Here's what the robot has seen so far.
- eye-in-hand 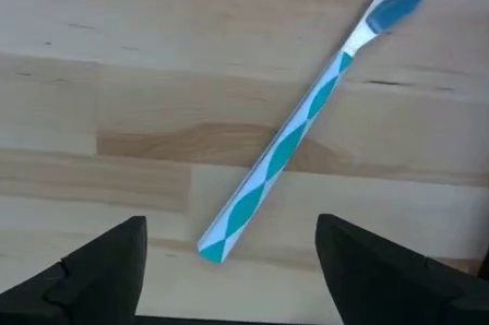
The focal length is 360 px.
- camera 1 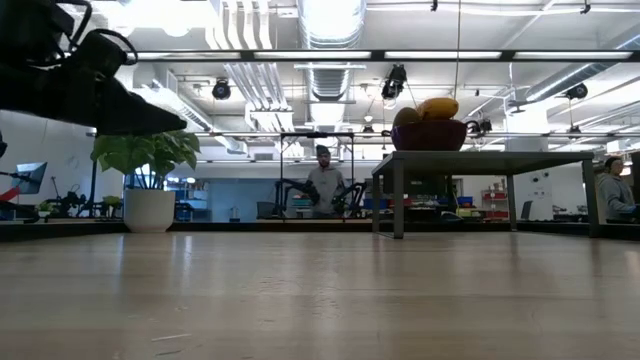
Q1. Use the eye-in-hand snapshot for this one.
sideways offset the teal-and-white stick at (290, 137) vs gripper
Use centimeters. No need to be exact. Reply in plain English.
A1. I'd say 3 centimetres right.

